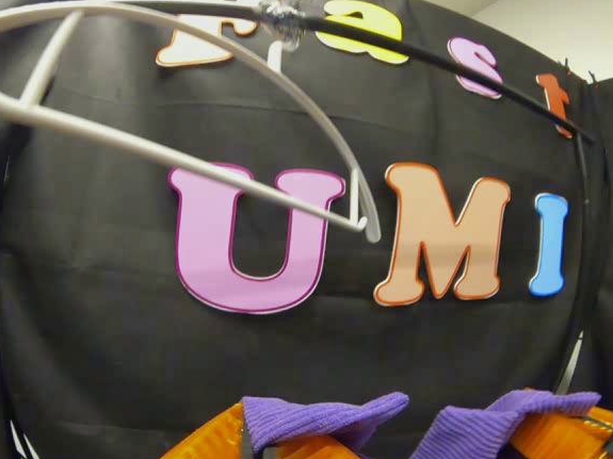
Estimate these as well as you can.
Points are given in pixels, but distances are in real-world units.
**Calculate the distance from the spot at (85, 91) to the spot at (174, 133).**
approx 23.6 cm

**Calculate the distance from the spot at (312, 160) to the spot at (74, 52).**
approx 61.5 cm

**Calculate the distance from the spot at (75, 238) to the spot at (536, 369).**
approx 110.1 cm

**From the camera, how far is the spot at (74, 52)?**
Depth: 53.6 cm.

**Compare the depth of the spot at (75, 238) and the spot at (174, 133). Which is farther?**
I think the spot at (174, 133).

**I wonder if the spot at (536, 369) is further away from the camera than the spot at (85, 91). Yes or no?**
yes

